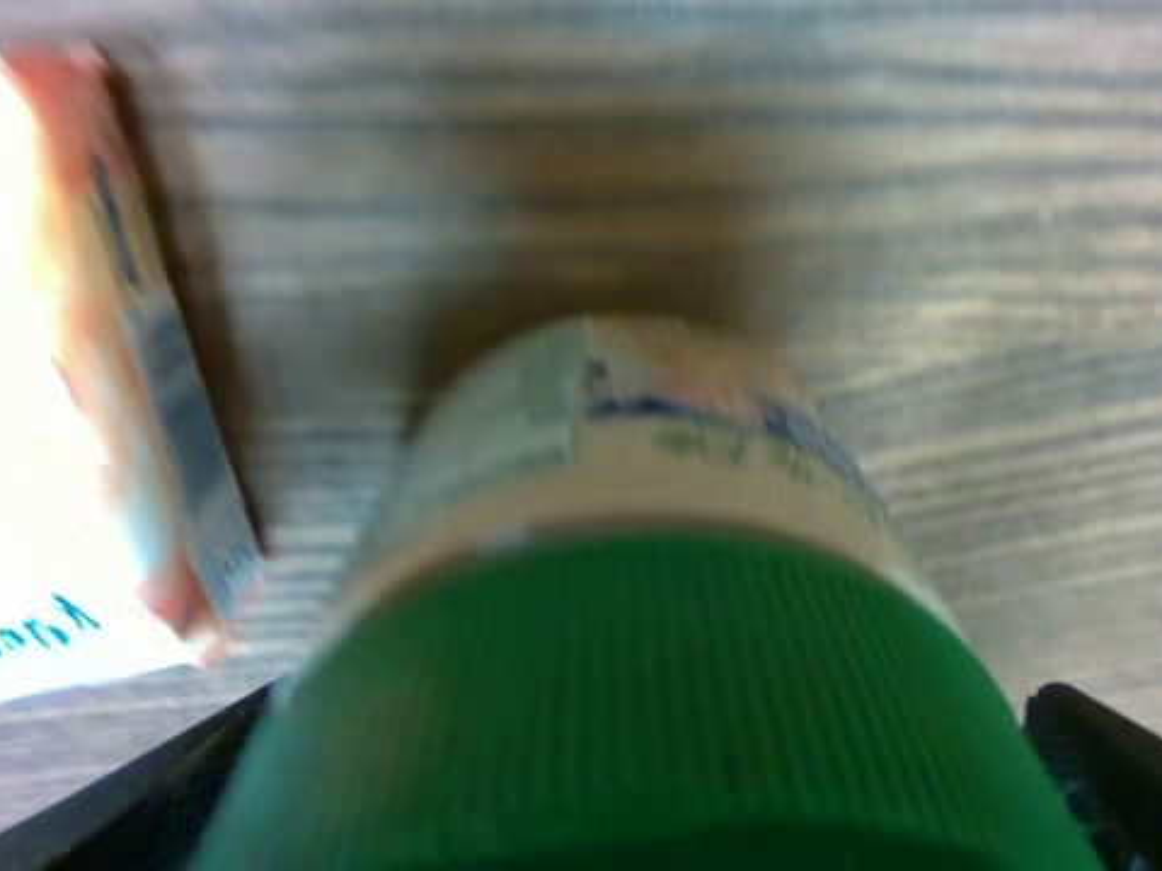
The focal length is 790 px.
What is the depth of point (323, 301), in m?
0.11
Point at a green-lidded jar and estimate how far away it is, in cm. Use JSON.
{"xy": [645, 676], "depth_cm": 5.5}
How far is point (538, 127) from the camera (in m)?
0.10
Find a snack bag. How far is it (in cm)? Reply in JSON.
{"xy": [85, 533], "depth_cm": 9.1}
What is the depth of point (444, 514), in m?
0.08
